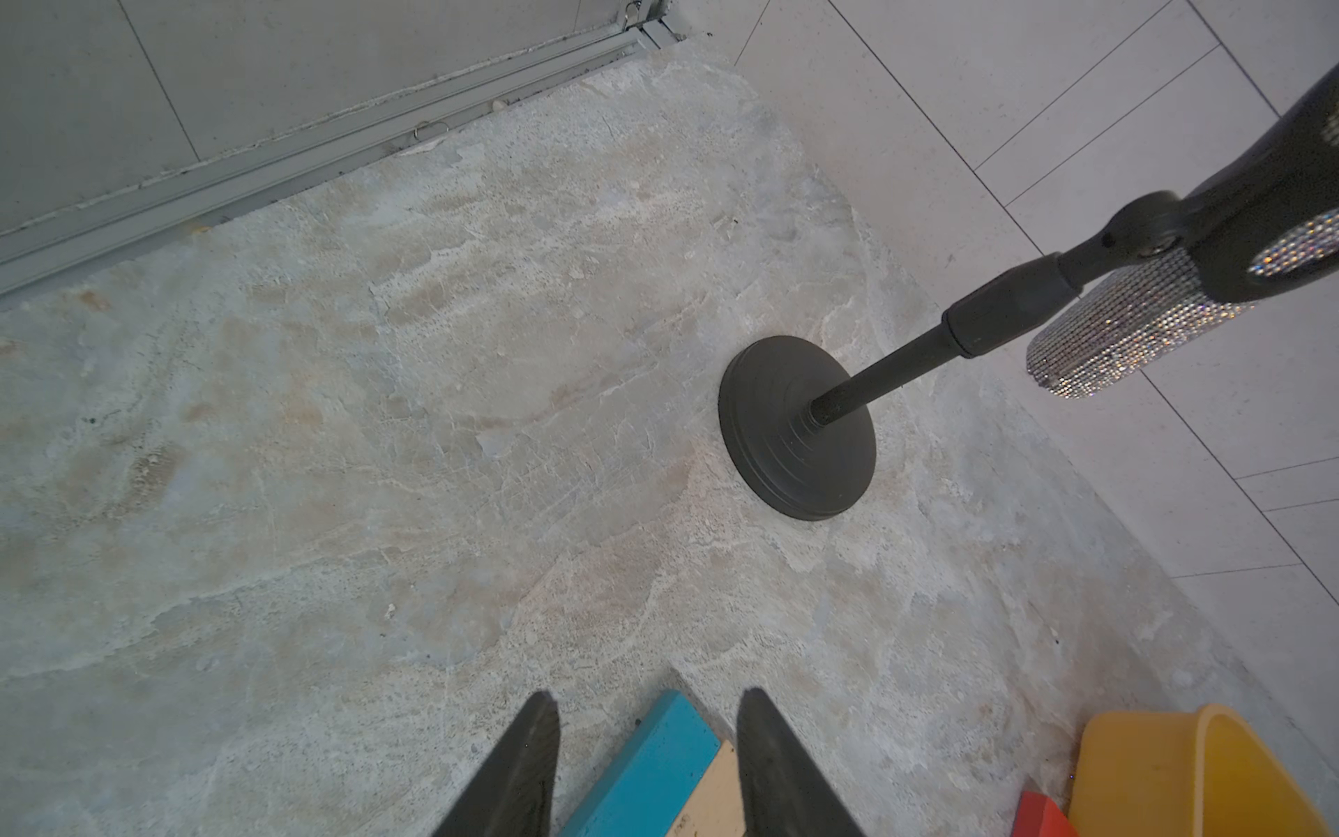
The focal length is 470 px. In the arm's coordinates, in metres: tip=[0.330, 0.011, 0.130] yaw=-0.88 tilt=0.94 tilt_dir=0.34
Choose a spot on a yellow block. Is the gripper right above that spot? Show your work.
Yellow block: pixel (713, 809)
Spot straight below the gripper: (531, 675)
Error right in the picture ≈ 0.076 m
Error up in the picture ≈ -0.049 m
Picture right, in the arm's axes = (cos(yaw), sin(yaw)) = (cos(-0.88), sin(-0.88)) = (0.637, -0.771)
Picture up, in the arm's axes = (-sin(yaw), cos(yaw)) = (0.771, 0.637)
Move = error right * picture right + error up * picture up = 0.076 * (0.637, -0.771) + (-0.049) * (0.771, 0.637) = (0.011, -0.090) m
Goal = tip + move = (0.330, 0.011) + (0.011, -0.090) = (0.341, -0.079) m
Distance to move = sqrt(0.011^2 + (-0.090)^2) = 0.091 m
Lined up (within 0.02 m)? 0.091 >= 0.02, so no
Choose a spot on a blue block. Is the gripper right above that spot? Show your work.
Blue block: pixel (639, 794)
Spot straight below the gripper: (531, 675)
Error right in the picture ≈ 0.044 m
Error up in the picture ≈ -0.041 m
Picture right, in the arm's axes = (cos(yaw), sin(yaw)) = (cos(-0.88), sin(-0.88)) = (0.637, -0.771)
Picture up, in the arm's axes = (-sin(yaw), cos(yaw)) = (0.771, 0.637)
Move = error right * picture right + error up * picture up = 0.044 * (0.637, -0.771) + (-0.041) * (0.771, 0.637) = (-0.004, -0.060) m
Goal = tip + move = (0.330, 0.011) + (-0.004, -0.060) = (0.326, -0.049) m
Distance to move = sqrt((-0.004)^2 + (-0.060)^2) = 0.060 m
Lined up (within 0.02 m)? 0.060 >= 0.02, so no
